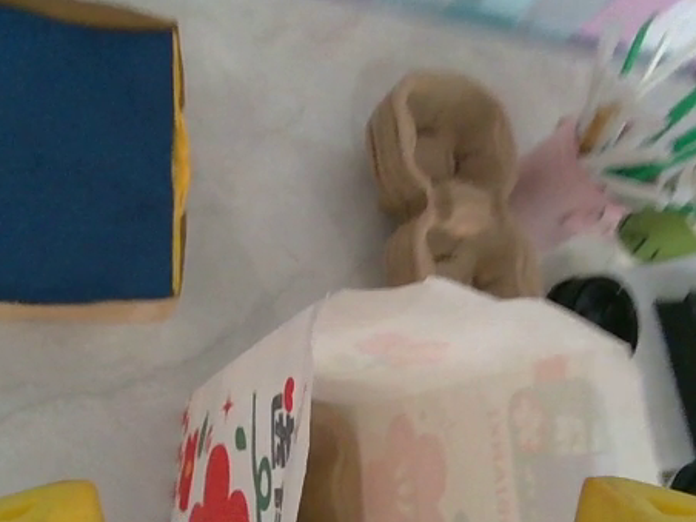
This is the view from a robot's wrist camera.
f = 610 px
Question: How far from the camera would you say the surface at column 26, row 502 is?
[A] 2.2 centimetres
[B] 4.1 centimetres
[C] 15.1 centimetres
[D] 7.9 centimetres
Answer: [D]

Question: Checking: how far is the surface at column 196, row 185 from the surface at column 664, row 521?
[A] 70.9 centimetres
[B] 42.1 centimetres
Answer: [B]

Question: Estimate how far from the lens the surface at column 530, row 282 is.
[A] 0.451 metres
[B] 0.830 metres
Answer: [A]

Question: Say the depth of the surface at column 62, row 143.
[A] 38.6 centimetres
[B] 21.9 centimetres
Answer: [A]

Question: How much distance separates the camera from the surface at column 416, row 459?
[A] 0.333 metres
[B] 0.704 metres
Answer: [A]

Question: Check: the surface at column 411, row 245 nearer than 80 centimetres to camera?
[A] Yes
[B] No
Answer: [A]

